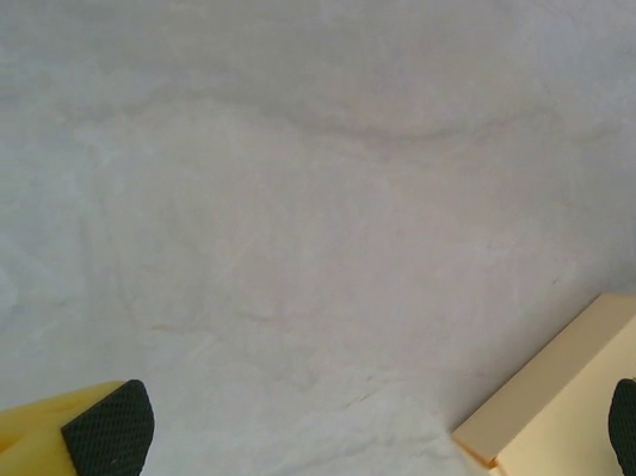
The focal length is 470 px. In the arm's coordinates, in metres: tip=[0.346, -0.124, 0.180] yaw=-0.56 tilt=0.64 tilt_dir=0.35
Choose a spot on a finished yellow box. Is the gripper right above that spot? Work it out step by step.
Finished yellow box: pixel (537, 442)
Going straight down, the gripper lands at: (246, 307)
Gap right in the picture ~ 0.150 m
Gap up in the picture ~ -0.079 m
Picture right, in the arm's axes = (cos(yaw), sin(yaw)) = (cos(-0.56), sin(-0.56)) = (0.847, -0.531)
Picture up, in the arm's axes = (-sin(yaw), cos(yaw)) = (0.531, 0.847)
Move = gap right * picture right + gap up * picture up = 0.150 * (0.847, -0.531) + (-0.079) * (0.531, 0.847) = (0.085, -0.147) m
Target = tip + move = (0.346, -0.124) + (0.085, -0.147) = (0.431, -0.271) m
Distance to move = sqrt(0.085**2 + (-0.147)**2) = 0.170 m
Lined up (within 0.02 m)? 0.170 >= 0.02, so no
